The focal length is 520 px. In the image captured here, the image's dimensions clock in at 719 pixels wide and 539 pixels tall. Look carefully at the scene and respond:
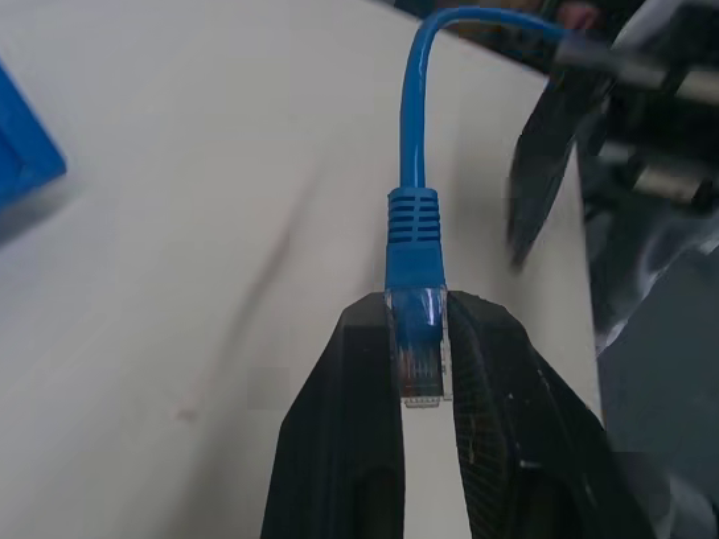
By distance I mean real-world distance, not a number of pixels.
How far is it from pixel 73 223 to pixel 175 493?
0.429 ft

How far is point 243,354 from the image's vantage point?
0.21m

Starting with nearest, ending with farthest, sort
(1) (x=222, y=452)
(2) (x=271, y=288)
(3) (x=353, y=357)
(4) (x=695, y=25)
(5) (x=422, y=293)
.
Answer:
(3) (x=353, y=357)
(5) (x=422, y=293)
(4) (x=695, y=25)
(1) (x=222, y=452)
(2) (x=271, y=288)

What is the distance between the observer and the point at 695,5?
0.434ft

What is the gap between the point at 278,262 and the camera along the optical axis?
0.843 feet

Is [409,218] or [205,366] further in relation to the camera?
[205,366]

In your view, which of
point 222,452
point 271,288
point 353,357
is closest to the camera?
point 353,357

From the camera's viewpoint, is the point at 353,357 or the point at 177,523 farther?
the point at 177,523

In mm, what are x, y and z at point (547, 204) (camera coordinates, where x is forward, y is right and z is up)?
(170, 62, 22)

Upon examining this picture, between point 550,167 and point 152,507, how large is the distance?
0.543ft

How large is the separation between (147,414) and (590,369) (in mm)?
218

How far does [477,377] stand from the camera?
0.07m

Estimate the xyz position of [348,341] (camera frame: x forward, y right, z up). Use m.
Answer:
(0.077, -0.002, -0.011)

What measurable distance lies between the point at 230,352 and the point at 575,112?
0.15m

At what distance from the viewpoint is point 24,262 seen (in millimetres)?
212

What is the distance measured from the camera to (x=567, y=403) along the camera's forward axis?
6.6 centimetres

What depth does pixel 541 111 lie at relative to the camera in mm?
159

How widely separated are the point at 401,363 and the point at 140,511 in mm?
118

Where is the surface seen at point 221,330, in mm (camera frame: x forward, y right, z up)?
(219, -57, -26)

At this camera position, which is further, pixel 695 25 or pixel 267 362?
pixel 267 362

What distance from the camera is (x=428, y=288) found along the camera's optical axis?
0.10 m

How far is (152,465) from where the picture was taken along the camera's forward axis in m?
0.17

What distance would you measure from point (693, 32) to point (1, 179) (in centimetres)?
23.3
